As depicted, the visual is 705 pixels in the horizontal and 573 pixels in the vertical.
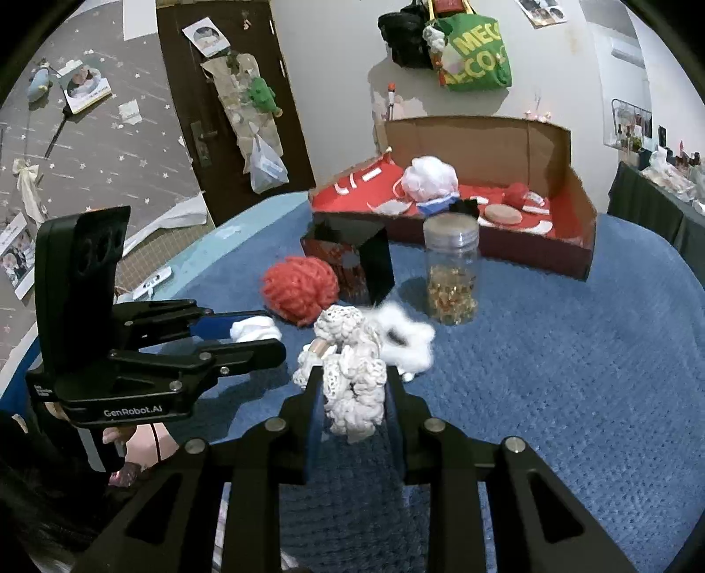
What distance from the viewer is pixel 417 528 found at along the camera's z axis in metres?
0.099

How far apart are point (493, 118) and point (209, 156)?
128.0 cm

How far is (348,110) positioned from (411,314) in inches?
59.99

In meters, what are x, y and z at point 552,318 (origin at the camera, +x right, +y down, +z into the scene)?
(0.166, 0.011, 0.180)

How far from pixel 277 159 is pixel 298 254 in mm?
1212

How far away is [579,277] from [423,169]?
27.0cm

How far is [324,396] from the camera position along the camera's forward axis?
0.101 meters

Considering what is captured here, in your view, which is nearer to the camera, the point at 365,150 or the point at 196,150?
the point at 196,150

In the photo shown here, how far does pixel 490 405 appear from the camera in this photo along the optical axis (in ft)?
0.473

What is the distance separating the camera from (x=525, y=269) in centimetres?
23.3

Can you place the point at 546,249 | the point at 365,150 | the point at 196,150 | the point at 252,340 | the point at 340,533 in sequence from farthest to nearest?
1. the point at 365,150
2. the point at 196,150
3. the point at 546,249
4. the point at 252,340
5. the point at 340,533

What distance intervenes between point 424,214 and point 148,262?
1.139m

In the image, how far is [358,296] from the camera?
0.236 meters

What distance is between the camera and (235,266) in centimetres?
36.8

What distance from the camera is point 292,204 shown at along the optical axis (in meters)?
0.580

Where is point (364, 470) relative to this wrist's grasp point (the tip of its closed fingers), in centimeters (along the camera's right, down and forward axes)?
(0.5, 5.6, 0.2)

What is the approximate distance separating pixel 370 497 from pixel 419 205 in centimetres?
34.1

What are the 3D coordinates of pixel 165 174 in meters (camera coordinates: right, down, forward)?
(-0.829, -0.581, 0.873)

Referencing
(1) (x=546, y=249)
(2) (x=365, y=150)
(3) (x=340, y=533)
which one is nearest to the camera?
(3) (x=340, y=533)

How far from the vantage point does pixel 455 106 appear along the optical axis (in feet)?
3.127

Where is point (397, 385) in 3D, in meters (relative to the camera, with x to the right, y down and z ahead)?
(0.016, 0.029, 0.095)

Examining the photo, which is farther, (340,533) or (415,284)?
(415,284)

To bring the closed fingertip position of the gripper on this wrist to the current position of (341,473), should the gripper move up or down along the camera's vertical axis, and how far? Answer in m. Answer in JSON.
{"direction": "down", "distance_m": 0.058}

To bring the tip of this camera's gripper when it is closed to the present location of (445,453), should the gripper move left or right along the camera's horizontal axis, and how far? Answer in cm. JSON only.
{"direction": "right", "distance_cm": 2.3}

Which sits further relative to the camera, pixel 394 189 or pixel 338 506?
pixel 394 189

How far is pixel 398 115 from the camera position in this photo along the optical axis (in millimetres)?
1075

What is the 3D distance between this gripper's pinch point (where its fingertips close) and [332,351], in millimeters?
18
